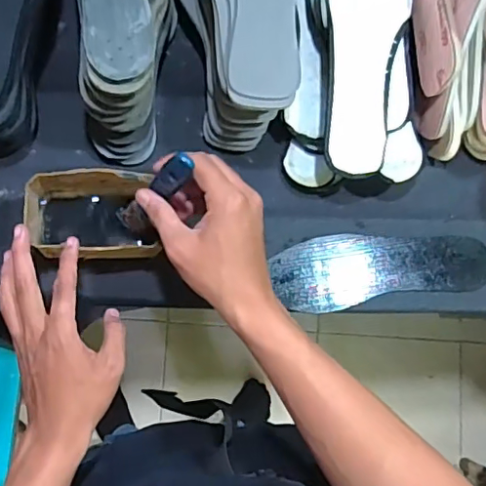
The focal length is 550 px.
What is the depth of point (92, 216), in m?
0.487
